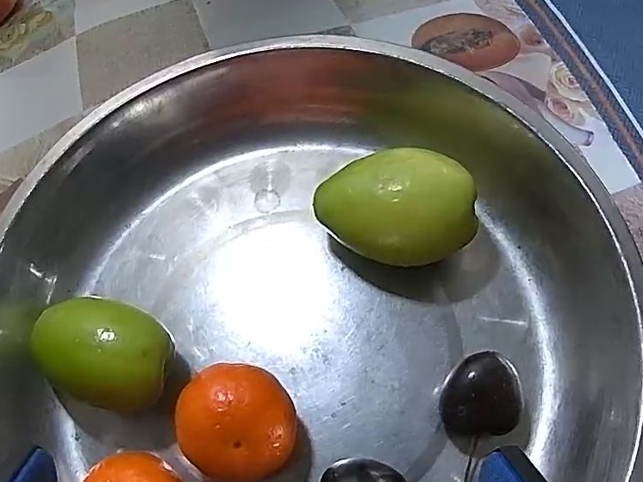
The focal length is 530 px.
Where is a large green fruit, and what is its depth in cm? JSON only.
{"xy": [397, 204], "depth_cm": 15.8}
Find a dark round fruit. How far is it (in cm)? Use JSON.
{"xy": [479, 399], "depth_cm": 14.8}
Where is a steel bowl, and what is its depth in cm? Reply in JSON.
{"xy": [172, 204], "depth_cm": 20.7}
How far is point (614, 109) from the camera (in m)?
0.190
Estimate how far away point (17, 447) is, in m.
0.171
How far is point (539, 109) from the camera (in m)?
0.194
